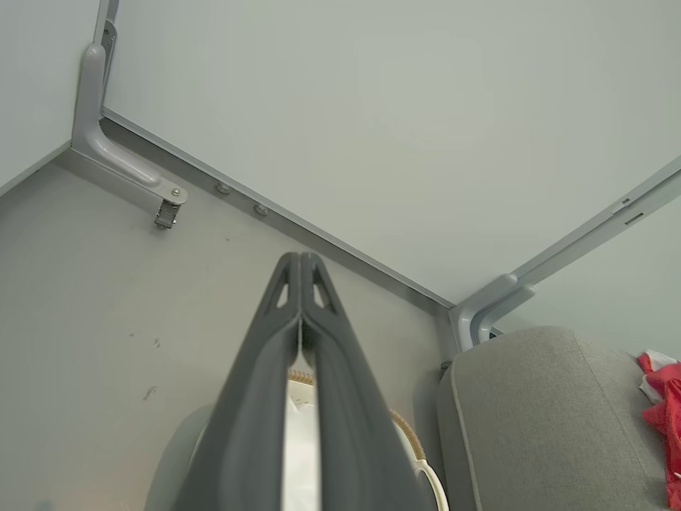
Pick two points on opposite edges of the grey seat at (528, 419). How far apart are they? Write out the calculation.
Physical size ≈ 30.3 cm
Edge pixels: (438, 419), (641, 419)
Apparent size = 641 - 438 = 203 px
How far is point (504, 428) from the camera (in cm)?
52.9
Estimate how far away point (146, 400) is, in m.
0.485
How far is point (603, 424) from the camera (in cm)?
44.0
